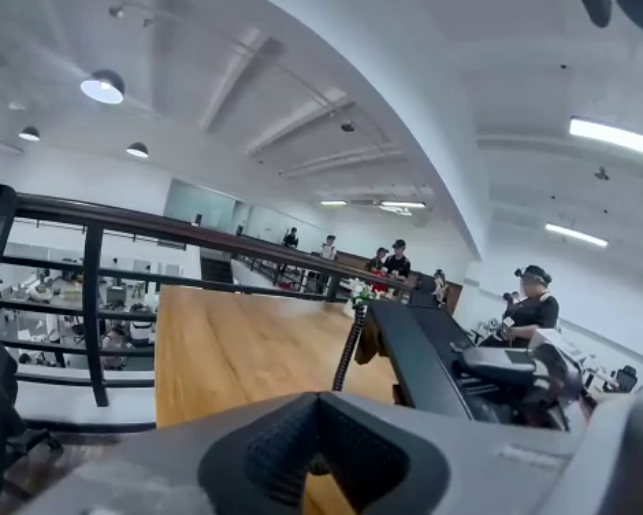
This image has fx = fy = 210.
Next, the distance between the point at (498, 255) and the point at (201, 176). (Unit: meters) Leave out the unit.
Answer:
8.04
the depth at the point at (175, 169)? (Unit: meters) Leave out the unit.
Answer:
4.78
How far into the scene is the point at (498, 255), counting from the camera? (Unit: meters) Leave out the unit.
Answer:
4.24
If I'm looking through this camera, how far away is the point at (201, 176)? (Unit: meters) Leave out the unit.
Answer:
5.30
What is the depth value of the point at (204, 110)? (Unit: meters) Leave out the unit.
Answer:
3.96
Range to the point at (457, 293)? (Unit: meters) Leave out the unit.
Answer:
4.66
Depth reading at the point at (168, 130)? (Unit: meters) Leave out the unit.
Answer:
4.32
